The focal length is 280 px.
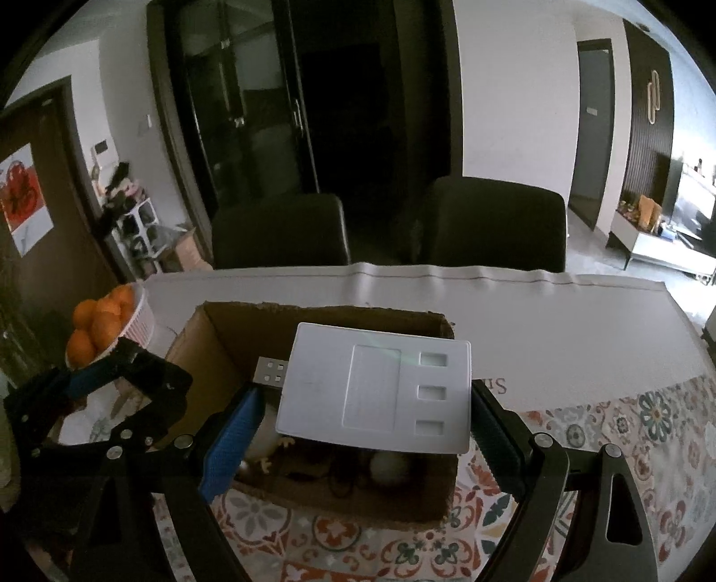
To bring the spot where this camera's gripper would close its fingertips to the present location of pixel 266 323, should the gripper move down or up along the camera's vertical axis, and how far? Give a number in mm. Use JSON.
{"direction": "up", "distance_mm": 24}

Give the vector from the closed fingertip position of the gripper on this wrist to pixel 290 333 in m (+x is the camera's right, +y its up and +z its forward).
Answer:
(-0.065, 0.014, 0.110)

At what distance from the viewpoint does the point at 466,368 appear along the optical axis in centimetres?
10.3

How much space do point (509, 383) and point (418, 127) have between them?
1302mm

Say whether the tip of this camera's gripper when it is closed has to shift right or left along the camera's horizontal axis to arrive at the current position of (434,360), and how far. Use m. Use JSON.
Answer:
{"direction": "right", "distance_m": 0.027}

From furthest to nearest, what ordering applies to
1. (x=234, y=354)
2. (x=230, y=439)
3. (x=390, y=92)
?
(x=390, y=92)
(x=234, y=354)
(x=230, y=439)

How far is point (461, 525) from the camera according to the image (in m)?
0.19

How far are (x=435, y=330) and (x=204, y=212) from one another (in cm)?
175.7

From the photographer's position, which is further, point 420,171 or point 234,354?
point 420,171

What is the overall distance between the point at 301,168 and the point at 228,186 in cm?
49.5

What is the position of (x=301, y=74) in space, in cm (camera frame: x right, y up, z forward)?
(-29.2, 112.1, 94.5)

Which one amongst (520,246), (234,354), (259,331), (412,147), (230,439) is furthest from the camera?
(412,147)

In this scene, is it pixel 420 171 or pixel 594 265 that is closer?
pixel 420 171

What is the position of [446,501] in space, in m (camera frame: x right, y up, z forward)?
(0.041, -0.094, 0.106)

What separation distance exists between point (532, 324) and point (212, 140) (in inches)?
66.45

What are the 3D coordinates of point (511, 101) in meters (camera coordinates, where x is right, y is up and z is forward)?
(0.637, 0.883, 0.797)

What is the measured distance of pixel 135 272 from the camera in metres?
1.47

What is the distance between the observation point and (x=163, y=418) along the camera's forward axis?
0.357 ft

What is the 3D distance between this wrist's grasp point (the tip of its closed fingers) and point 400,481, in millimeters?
170

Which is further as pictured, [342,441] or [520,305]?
[520,305]

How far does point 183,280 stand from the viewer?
0.58m

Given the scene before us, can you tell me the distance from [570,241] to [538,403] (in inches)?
92.95

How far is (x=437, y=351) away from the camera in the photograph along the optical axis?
10.7 centimetres

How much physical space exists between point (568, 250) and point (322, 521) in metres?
2.43

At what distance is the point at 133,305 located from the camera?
0.45 meters

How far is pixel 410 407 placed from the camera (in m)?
0.10

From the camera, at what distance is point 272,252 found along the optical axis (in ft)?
1.95
